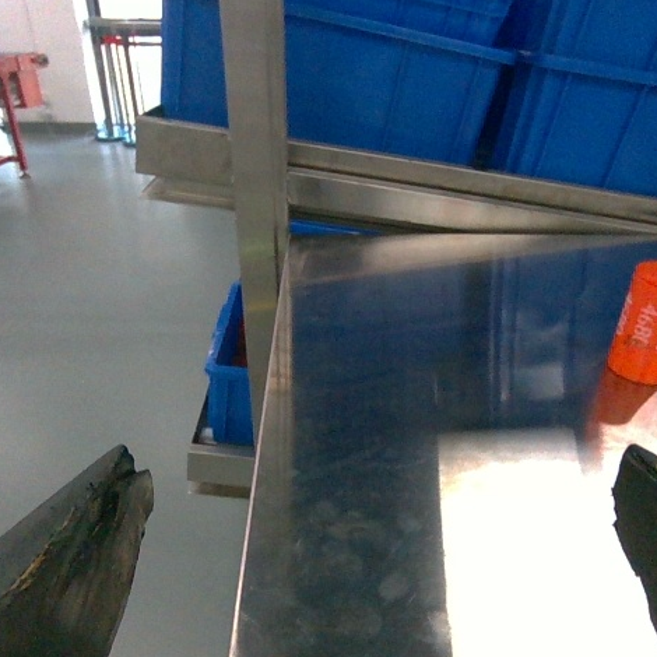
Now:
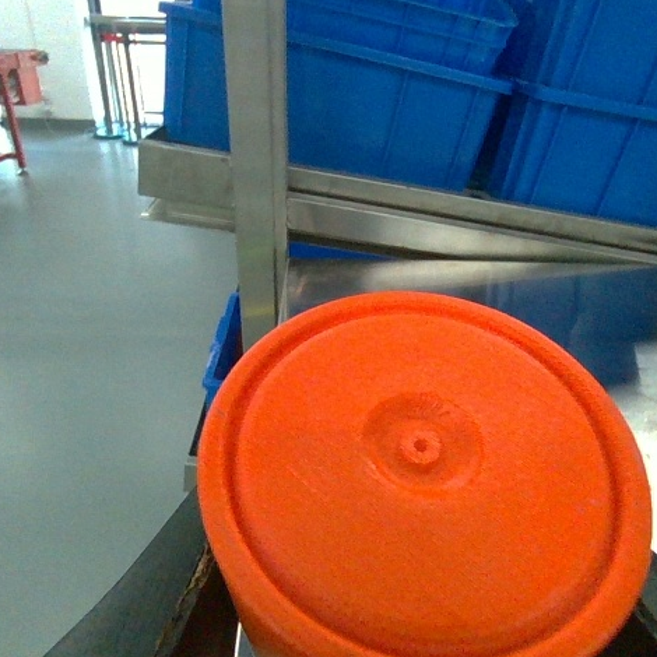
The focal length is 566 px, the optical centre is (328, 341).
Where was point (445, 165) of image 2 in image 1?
[447, 140]
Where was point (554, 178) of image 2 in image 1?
[559, 149]
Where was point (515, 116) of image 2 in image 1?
[518, 88]
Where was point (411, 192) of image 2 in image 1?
[414, 165]
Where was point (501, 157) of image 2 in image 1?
[504, 131]
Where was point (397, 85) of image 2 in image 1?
[398, 58]
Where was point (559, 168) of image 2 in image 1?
[565, 139]
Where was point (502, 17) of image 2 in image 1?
out of view
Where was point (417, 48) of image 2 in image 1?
[417, 18]
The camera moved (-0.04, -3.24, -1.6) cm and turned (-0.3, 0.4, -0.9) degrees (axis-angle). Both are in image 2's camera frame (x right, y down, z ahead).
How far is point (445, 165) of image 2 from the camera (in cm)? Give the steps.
In image 1: (447, 140)
Lens distortion: small
With the camera's turn undone = (447, 140) rotated by (0.3, -0.4, 0.9) degrees = (446, 139)
Parallax in y = 139 - 165 = -26 px
Pixels from centre = 139 - 341 = -202 px
Depth = (focal length · move down - pixels from centre · move ahead) / parallax = (566 · (-3.24) - (-202) · (-1.6)) / (-26) = (-1833.84 - 323.2) / (-26) = -2157.04 / (-26) = 83.0 cm
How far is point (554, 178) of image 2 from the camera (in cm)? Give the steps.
In image 1: (559, 149)
Lens distortion: small
With the camera's turn undone = (559, 149) rotated by (0.3, -0.4, 0.9) degrees = (558, 150)
Parallax in y = 150 - 178 = -28 px
Pixels from centre = 150 - 341 = -191 px
Depth = (focal length · move down - pixels from centre · move ahead) / parallax = (566 · (-3.24) - (-191) · (-1.6)) / (-28) = (-1833.84 - 305.6) / (-28) = -2139.44 / (-28) = 76.4 cm
